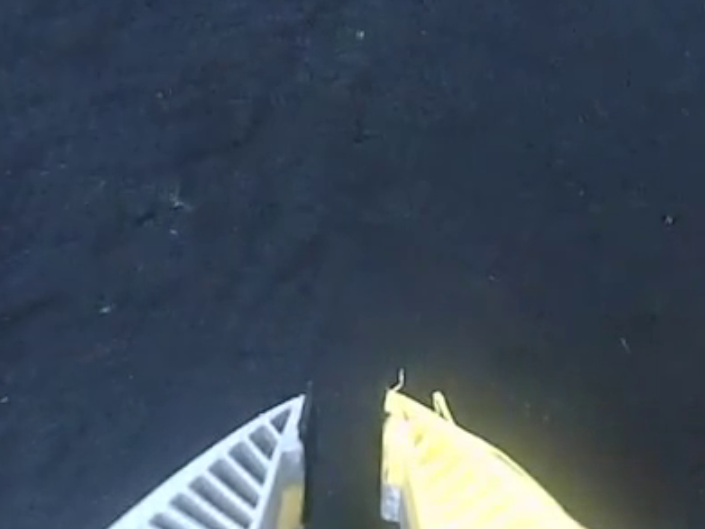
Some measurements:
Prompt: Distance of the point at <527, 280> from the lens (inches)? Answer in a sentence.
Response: The range from the camera to the point at <527, 280> is 7.2 in.

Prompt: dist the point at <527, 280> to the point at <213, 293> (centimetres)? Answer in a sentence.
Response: Going straight from the point at <527, 280> to the point at <213, 293> covers 6.9 cm.

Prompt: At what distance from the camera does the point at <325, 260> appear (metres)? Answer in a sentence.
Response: Seen from the camera, the point at <325, 260> lies at a depth of 0.177 m.

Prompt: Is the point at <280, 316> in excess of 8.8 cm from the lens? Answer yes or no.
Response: Yes.

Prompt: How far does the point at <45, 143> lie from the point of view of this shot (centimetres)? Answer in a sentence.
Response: From the lens, the point at <45, 143> is about 17.9 cm away.

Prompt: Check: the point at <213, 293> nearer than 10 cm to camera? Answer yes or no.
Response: No.

